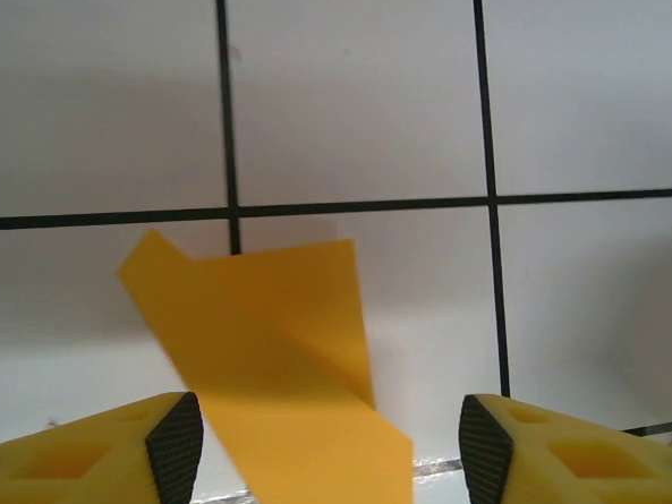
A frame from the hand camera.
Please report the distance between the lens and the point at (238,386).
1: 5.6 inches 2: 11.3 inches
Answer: 1
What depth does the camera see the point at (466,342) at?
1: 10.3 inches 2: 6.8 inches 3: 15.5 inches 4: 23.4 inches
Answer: 2
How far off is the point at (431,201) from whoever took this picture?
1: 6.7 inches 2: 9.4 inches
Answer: 1
